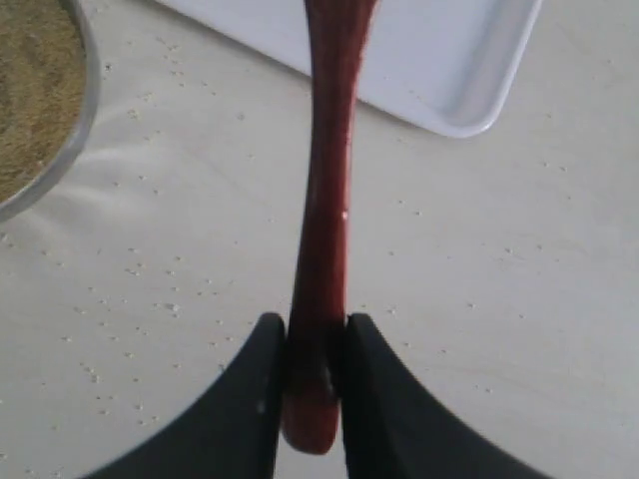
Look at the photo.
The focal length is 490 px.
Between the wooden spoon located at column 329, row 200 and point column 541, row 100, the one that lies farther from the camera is point column 541, row 100.
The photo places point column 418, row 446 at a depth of seven centimetres.
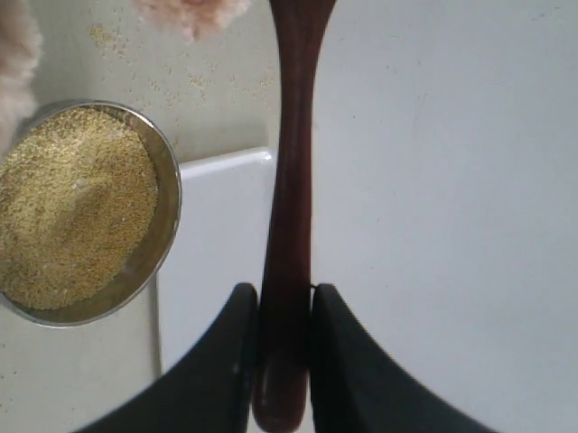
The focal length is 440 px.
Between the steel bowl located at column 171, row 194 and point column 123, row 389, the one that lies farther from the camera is point column 123, row 389.
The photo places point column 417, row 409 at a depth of seven centimetres.
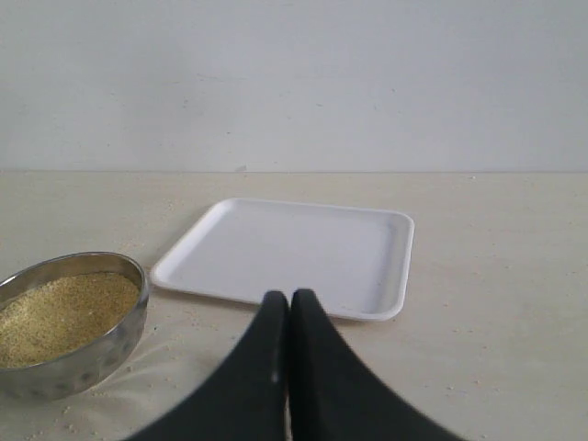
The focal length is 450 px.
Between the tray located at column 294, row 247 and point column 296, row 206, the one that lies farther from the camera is point column 296, row 206.
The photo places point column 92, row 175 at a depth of seventy-six centimetres.
